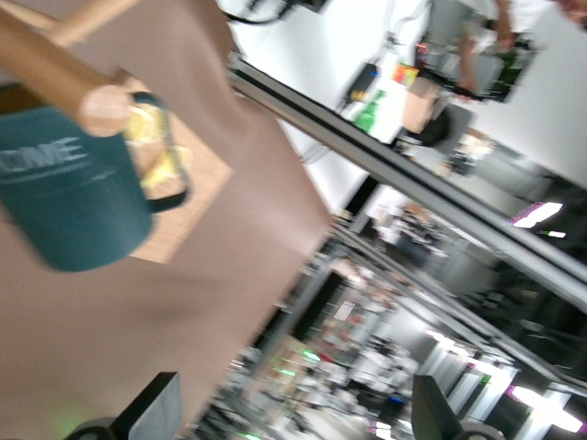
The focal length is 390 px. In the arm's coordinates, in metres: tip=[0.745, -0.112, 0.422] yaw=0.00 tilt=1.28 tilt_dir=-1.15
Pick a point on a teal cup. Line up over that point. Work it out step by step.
Teal cup: at (68, 188)
Spot straight below the gripper: (49, 202)
Offset right in the image ~ 0.011 m
Offset up in the image ~ 0.002 m
Image right, in the arm's axes = (cos(yaw), sin(yaw)) = (cos(0.00), sin(0.00)) = (1.000, 0.000)
Image up, in the arm's axes = (-sin(yaw), cos(yaw)) = (0.000, 1.000)
Move = offset right * image right + offset up * image up = 0.011 * (1.000, 0.000) + 0.002 * (0.000, 1.000) = (0.011, 0.002) m
New position = tip + move = (0.745, -0.112) + (0.011, 0.002) = (0.756, -0.110) m
Length of the move = sqrt(0.011**2 + 0.002**2) = 0.011 m
Lined up to begin with (within 0.02 m)? 0.011 < 0.02, so yes
